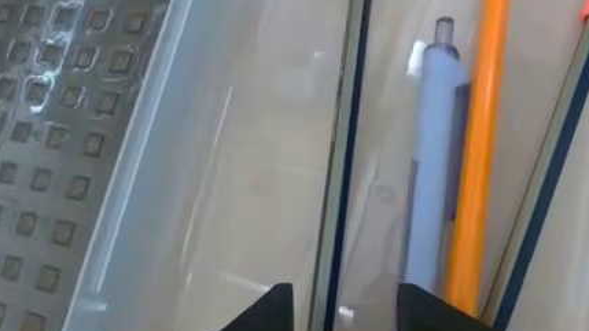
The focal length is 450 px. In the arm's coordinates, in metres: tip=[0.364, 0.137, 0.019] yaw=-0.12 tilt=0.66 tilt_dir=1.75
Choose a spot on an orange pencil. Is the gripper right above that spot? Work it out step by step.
Orange pencil: pixel (478, 128)
Going straight down, the gripper lands at: (358, 313)
Gap right in the picture ≈ 0.036 m
Gap up in the picture ≈ 0.050 m
Picture right, in the arm's axes = (cos(yaw), sin(yaw)) = (cos(-0.12), sin(-0.12)) = (0.993, -0.120)
Picture up, in the arm's axes = (-sin(yaw), cos(yaw)) = (0.120, 0.993)
Move = gap right * picture right + gap up * picture up = 0.036 * (0.993, -0.120) + 0.050 * (0.120, 0.993) = (0.042, 0.045) m
New position = tip + move = (0.364, 0.137) + (0.042, 0.045) = (0.406, 0.182) m
Length of the move = sqrt(0.042^2 + 0.045^2) = 0.062 m
Lined up (within 0.02 m)? 0.062 >= 0.02, so no
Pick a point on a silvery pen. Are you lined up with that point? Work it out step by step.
Silvery pen: pixel (430, 169)
Going straight down, the gripper lands at: (358, 313)
Gap right in the picture ≈ 0.023 m
Gap up in the picture ≈ 0.038 m
Picture right, in the arm's axes = (cos(yaw), sin(yaw)) = (cos(-0.12), sin(-0.12)) = (0.993, -0.120)
Picture up, in the arm's axes = (-sin(yaw), cos(yaw)) = (0.120, 0.993)
Move = gap right * picture right + gap up * picture up = 0.023 * (0.993, -0.120) + 0.038 * (0.120, 0.993) = (0.027, 0.035) m
New position = tip + move = (0.364, 0.137) + (0.027, 0.035) = (0.391, 0.172) m
Length of the move = sqrt(0.027^2 + 0.035^2) = 0.044 m
Lined up (within 0.02 m)? 0.044 >= 0.02, so no
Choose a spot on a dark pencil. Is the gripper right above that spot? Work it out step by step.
Dark pencil: pixel (339, 183)
Going straight down, the gripper lands at: (358, 313)
Gap right in the picture ≈ -0.005 m
Gap up in the picture ≈ 0.040 m
Picture right, in the arm's axes = (cos(yaw), sin(yaw)) = (cos(-0.12), sin(-0.12)) = (0.993, -0.120)
Picture up, in the arm's axes = (-sin(yaw), cos(yaw)) = (0.120, 0.993)
Move = gap right * picture right + gap up * picture up = -0.005 * (0.993, -0.120) + 0.040 * (0.120, 0.993) = (0.000, 0.040) m
New position = tip + move = (0.364, 0.137) + (0.000, 0.040) = (0.364, 0.177) m
Length of the move = sqrt(0.000^2 + 0.040^2) = 0.040 m
Lined up (within 0.02 m)? 0.040 >= 0.02, so no
